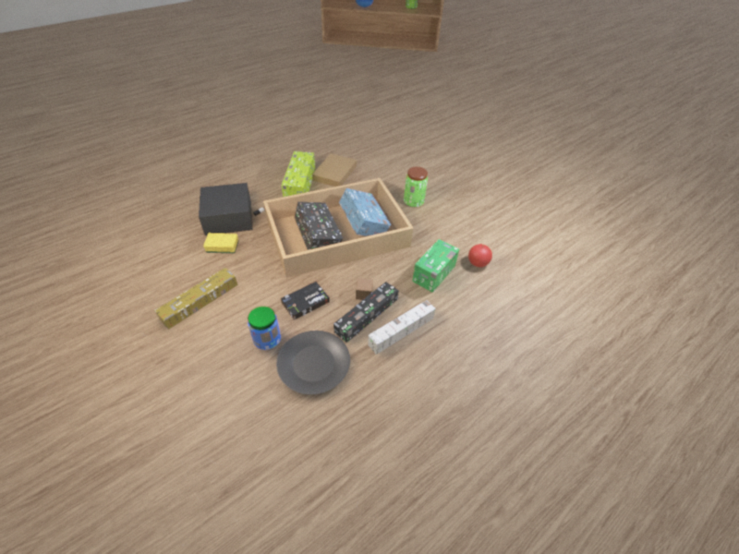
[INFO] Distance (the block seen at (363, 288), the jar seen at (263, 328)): 28 centimetres
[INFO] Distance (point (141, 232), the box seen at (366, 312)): 75 centimetres
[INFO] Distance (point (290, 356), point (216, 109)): 130 centimetres
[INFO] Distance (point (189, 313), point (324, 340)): 35 centimetres
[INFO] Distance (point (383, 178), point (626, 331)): 89 centimetres
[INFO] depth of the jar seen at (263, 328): 98 centimetres
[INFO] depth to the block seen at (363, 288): 113 centimetres
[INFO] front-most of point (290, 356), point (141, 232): Point (290, 356)
